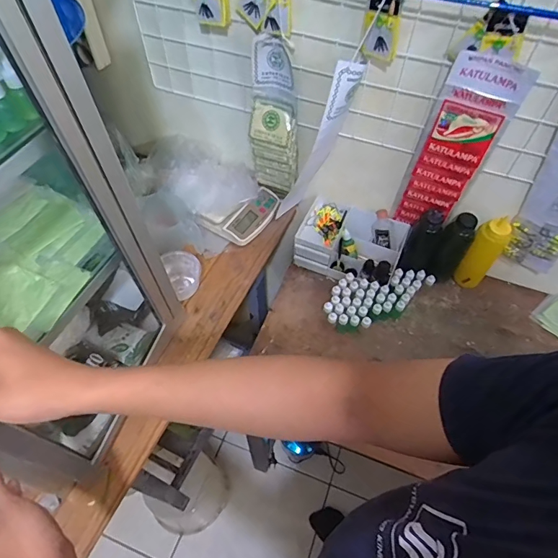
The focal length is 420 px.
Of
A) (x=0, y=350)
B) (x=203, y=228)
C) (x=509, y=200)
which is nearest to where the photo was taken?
(x=0, y=350)

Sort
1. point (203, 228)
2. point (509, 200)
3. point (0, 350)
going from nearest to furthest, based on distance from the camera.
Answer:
1. point (0, 350)
2. point (509, 200)
3. point (203, 228)

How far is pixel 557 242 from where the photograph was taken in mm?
780

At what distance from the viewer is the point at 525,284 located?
3.098 feet

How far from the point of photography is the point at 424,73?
670mm

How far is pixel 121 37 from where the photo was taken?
81.6 centimetres

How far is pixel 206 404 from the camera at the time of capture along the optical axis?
1.220 feet

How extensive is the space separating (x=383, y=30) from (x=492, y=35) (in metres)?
0.150

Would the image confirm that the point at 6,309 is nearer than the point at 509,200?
Yes

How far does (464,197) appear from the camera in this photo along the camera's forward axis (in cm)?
80.5

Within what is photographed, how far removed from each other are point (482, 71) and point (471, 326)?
51.2 centimetres

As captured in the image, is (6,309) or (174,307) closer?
(6,309)

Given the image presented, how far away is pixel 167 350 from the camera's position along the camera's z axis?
0.794 meters

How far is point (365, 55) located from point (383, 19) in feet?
0.236

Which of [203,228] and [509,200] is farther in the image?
[203,228]

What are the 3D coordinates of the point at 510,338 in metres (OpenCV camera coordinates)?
(0.490, 0.126, 0.888)

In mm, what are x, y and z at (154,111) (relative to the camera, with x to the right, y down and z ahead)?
(-281, -379, 946)

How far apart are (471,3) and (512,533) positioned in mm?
592

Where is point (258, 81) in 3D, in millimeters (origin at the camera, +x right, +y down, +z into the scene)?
(-38, -369, 780)

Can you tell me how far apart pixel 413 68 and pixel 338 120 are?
6.33 inches

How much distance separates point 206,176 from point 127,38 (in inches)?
11.72

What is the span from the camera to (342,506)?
1.345 meters

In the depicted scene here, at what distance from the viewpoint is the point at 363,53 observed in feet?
2.217
